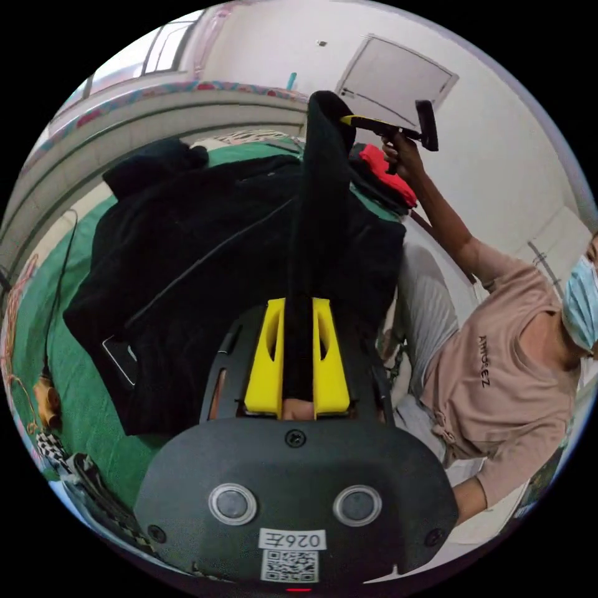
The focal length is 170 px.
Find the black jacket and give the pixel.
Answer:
[205, 248]

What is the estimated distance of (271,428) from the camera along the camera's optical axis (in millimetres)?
48

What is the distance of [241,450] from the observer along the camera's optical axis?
4.2cm

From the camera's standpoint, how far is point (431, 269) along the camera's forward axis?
0.41 meters

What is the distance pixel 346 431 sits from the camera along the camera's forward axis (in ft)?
0.16

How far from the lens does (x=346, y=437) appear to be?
46 millimetres

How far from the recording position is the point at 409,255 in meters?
0.43

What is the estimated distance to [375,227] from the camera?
1.438 feet

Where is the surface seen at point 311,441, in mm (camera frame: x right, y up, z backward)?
(3, -43, -45)

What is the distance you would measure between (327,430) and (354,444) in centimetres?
1.0

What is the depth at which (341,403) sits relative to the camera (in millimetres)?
63

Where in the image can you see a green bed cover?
(74,387)

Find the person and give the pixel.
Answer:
[499,387]

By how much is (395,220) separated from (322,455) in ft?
2.81

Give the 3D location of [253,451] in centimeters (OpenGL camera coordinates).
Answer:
(-1.5, -4.5, -4.2)
